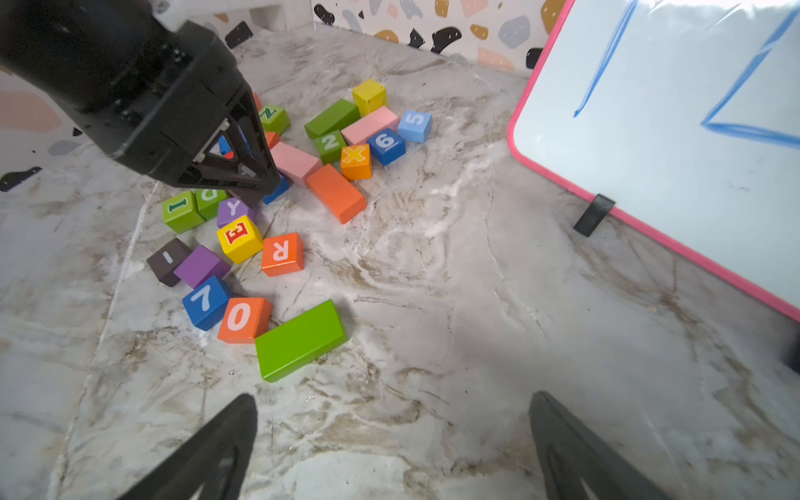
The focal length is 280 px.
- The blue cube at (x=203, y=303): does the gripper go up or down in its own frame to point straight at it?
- down
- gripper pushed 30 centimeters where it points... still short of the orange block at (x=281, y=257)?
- no
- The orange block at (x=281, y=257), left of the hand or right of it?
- left
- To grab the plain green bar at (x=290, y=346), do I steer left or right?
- left
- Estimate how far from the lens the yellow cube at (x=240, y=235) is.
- about 24.6 centimeters
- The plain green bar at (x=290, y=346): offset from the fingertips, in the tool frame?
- 7.4 centimeters to the left, then 5.6 centimeters down, then 8.3 centimeters forward
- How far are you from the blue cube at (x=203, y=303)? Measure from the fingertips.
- about 19.6 centimeters
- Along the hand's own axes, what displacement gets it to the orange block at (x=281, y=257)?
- 9.6 centimeters to the left, then 2.3 centimeters down, then 14.3 centimeters forward
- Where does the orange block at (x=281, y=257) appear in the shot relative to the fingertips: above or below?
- above
